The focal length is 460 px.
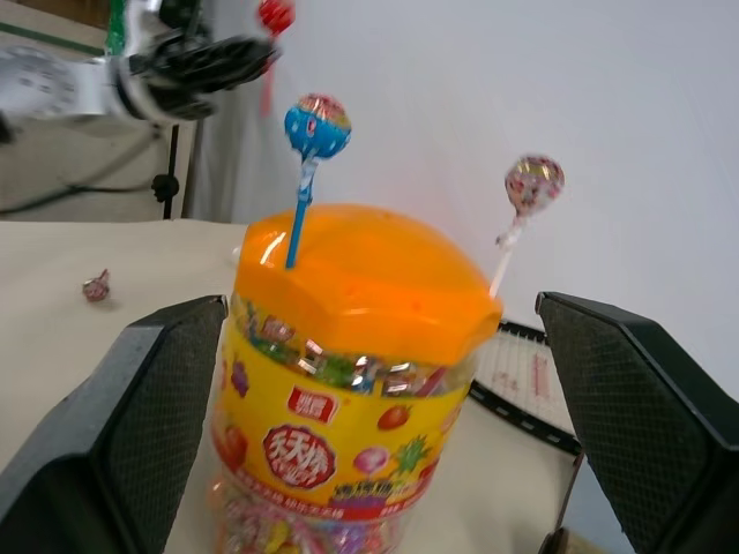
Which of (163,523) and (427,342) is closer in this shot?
(163,523)

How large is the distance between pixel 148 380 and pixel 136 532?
0.021 m

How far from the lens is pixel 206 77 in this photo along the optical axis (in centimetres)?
35.4

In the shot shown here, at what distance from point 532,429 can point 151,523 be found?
0.428m

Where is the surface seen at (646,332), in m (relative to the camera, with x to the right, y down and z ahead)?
(0.045, 0.009, 0.072)

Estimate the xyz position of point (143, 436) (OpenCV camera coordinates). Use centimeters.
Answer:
(-3.1, 2.3, 6.4)

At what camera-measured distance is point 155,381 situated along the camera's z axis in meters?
0.068

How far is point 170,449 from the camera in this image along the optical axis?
7.2cm

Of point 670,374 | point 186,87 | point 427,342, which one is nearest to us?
point 670,374

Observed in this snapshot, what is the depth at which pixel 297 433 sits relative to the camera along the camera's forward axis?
0.201m

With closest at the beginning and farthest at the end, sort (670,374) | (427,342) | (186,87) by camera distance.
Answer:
(670,374) → (427,342) → (186,87)

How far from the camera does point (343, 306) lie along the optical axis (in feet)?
0.593

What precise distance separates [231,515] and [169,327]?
21.7 centimetres

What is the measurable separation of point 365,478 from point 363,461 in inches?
0.42

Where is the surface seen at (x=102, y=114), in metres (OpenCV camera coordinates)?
(-0.222, -0.138, 0.385)

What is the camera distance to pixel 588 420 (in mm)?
81

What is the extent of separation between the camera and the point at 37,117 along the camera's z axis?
0.370 metres

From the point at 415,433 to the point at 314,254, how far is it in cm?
9.1

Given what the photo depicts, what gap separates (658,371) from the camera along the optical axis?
0.065 meters

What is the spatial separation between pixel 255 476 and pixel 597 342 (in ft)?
0.610

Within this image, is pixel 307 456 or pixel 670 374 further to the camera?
pixel 307 456

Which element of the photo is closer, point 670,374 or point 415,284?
point 670,374

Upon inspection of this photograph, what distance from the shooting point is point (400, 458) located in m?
0.206
